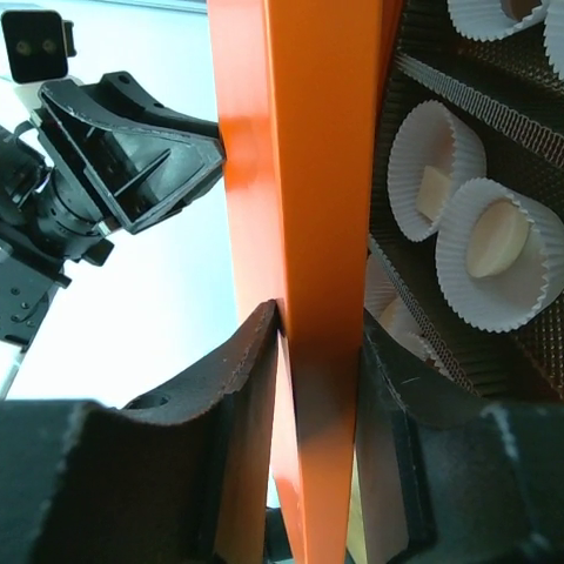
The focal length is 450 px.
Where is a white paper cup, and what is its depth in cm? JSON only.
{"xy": [501, 302], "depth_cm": 21.6}
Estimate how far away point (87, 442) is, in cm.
3.1
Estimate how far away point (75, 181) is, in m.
0.306
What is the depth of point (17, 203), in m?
0.333
